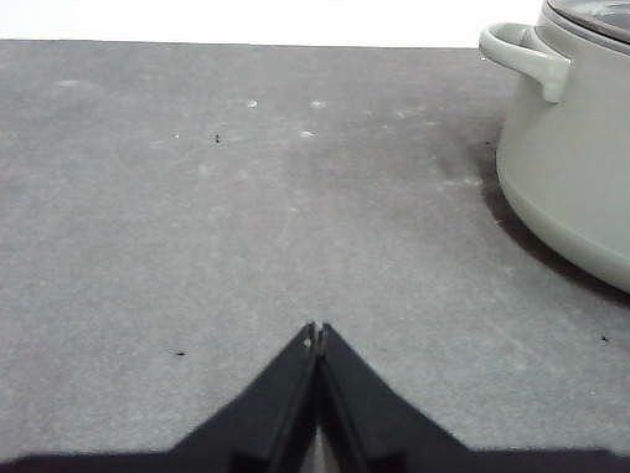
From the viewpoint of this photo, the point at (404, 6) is 27.4 inches away.
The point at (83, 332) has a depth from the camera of 11.3 inches.
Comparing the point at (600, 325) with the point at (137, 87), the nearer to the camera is the point at (600, 325).
